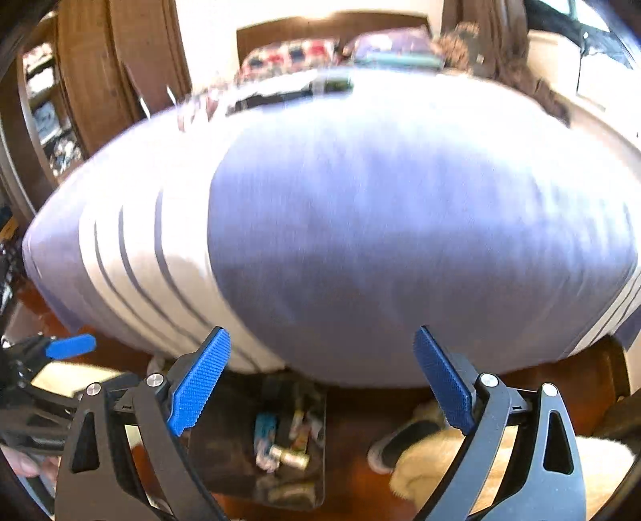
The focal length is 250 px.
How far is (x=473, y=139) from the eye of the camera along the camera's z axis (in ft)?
0.461

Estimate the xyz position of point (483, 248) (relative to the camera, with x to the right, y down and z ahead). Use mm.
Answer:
(96, -9, 122)

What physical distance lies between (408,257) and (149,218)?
0.182 metres

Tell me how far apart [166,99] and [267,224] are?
2048 mm

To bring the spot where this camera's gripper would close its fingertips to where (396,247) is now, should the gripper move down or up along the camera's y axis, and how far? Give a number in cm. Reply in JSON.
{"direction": "up", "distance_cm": 4.6}

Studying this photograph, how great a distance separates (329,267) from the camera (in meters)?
0.139

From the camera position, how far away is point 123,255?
6.49 inches

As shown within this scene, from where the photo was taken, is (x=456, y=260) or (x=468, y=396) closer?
(x=468, y=396)

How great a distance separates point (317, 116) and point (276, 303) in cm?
15.5

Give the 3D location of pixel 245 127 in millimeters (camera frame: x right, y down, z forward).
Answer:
(-66, -121, 189)

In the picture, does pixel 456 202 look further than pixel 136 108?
No

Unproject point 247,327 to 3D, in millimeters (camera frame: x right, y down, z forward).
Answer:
(-59, 51, 191)

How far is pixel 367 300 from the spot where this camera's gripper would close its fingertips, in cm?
3.5

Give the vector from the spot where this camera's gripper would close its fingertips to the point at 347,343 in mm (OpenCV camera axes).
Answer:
(20, 24, 52)

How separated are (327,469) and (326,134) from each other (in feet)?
1.782

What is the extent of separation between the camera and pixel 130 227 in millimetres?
158

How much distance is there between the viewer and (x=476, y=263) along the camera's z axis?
12.5 cm

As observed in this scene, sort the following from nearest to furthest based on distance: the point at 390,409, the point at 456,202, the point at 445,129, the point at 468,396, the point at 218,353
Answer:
the point at 468,396
the point at 218,353
the point at 456,202
the point at 445,129
the point at 390,409

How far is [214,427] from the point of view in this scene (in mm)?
436

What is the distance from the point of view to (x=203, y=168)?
6.04 inches

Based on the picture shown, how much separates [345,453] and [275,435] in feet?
0.489

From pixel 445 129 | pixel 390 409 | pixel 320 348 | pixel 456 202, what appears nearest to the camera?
pixel 456 202

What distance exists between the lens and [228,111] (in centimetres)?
26.3

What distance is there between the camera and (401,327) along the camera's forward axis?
0.513ft

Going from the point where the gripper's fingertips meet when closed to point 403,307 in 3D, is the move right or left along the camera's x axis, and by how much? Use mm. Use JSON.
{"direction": "right", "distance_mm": 51}

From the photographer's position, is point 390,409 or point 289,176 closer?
point 289,176

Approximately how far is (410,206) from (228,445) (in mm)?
568
